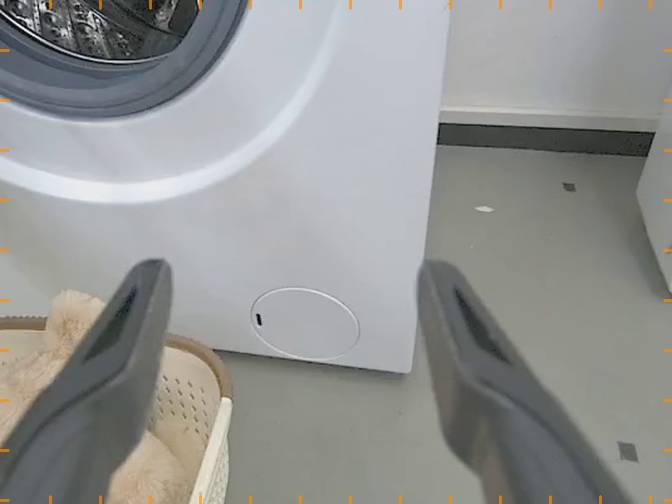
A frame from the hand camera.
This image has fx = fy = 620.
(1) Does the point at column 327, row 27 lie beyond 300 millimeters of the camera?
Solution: yes
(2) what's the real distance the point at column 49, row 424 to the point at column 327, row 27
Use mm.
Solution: roughly 414 millimeters
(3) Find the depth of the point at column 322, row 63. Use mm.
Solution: roughly 450 millimeters
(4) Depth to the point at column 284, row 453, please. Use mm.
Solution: roughly 627 millimeters
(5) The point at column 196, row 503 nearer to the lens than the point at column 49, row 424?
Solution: no
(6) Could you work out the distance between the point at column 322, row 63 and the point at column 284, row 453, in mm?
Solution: roughly 388 millimeters
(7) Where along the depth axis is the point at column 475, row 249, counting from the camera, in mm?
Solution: roughly 863 millimeters
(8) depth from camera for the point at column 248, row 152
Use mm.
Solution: roughly 513 millimeters
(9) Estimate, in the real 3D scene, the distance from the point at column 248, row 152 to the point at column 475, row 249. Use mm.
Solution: roughly 445 millimeters
